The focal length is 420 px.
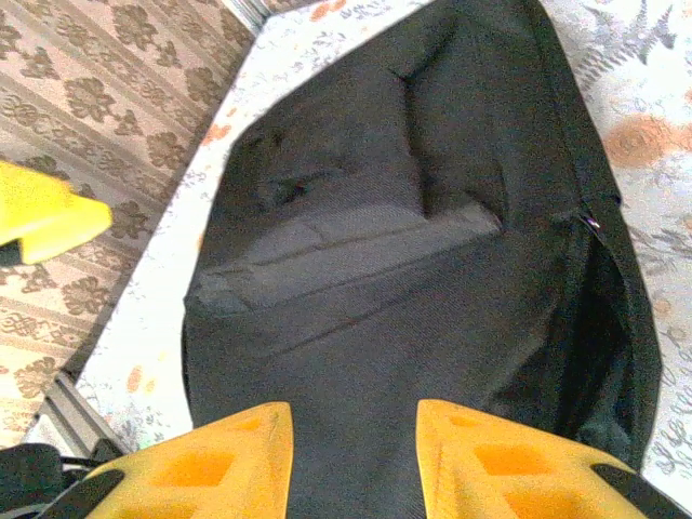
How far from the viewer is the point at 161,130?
736mm

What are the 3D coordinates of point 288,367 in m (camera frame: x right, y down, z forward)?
(-0.039, 0.069, 0.272)

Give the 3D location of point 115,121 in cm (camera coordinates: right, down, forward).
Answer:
(-37.9, -22.3, 67.8)

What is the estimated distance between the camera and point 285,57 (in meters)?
0.669

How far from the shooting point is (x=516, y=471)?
73 millimetres

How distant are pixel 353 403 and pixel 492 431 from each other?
17.2cm

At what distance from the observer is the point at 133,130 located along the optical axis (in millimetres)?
701

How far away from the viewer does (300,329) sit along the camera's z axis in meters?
0.279

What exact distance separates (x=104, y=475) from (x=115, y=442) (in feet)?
1.844

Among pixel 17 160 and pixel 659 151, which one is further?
pixel 17 160

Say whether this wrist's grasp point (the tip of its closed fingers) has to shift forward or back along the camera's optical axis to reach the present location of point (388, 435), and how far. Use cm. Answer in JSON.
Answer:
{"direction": "forward", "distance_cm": 12.4}

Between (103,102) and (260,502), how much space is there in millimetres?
760

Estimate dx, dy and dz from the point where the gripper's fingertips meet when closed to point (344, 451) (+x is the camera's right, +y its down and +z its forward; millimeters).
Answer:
(-4, 68, 133)

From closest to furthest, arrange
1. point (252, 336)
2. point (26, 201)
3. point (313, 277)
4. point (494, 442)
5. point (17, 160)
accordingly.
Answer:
point (494, 442) < point (26, 201) < point (313, 277) < point (252, 336) < point (17, 160)

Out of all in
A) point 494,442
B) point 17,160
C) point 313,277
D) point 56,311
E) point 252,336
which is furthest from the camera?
point 56,311

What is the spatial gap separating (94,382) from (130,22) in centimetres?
56.2

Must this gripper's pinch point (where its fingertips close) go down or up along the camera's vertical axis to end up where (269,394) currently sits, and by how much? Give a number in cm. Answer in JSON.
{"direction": "down", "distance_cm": 5.0}

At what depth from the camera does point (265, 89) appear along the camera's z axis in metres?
0.665

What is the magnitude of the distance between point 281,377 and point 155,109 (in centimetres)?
63.1

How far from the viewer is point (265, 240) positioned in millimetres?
275

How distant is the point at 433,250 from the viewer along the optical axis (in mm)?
242

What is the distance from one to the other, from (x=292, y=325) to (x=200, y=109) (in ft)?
2.097

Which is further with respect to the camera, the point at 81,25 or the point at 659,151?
the point at 81,25

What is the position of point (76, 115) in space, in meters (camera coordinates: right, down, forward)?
(-0.416, -0.219, 0.636)

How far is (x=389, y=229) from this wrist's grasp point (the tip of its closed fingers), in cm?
16.2

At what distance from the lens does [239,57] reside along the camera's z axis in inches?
32.26

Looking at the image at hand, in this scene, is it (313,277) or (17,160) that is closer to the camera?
(313,277)
